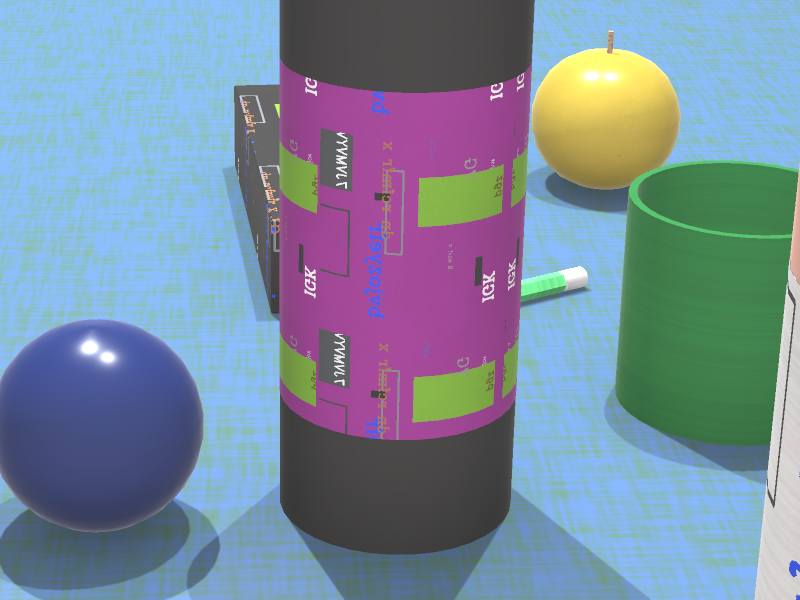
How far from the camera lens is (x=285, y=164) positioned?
2.008 ft

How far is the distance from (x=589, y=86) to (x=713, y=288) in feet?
0.816

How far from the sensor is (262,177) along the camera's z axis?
839 millimetres

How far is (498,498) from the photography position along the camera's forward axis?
0.650m

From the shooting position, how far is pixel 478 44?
579mm

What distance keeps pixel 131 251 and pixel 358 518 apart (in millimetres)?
272

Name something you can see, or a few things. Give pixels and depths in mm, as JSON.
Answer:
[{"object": "ball", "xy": [98, 425], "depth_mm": 607}]

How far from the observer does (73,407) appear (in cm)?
60.8

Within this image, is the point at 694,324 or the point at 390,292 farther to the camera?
the point at 694,324

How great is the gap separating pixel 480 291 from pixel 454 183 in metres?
0.037

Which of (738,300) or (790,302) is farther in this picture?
(738,300)

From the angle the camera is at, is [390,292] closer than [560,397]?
Yes

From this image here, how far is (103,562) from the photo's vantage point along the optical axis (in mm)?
628

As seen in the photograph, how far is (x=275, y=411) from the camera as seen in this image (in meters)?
0.728

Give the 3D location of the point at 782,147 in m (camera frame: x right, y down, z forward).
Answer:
(0.191, -0.076, 1.019)

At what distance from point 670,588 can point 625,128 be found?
340 mm

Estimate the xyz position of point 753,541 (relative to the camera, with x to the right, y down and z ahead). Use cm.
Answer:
(11.3, 7.7, 64.9)

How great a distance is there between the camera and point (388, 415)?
61.7cm
